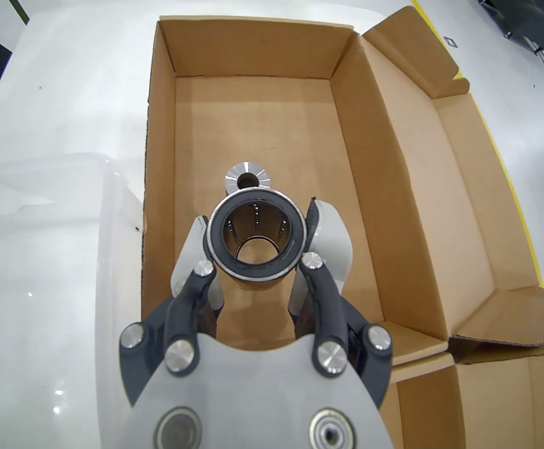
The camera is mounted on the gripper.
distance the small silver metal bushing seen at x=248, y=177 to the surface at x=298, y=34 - 17.8 centimeters
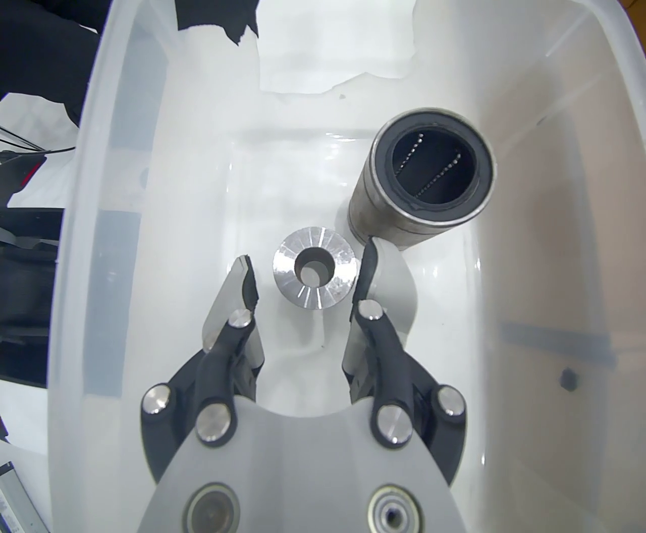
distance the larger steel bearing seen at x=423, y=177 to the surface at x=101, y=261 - 13.3 centimeters
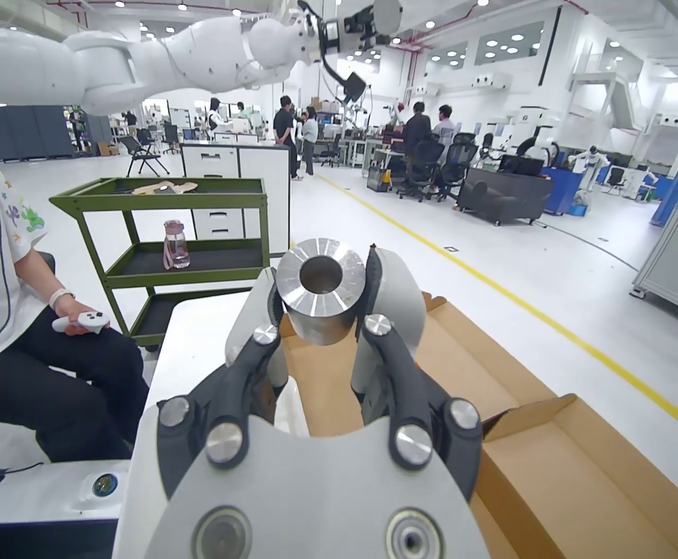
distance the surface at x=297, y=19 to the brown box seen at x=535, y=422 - 77.2 centimeters
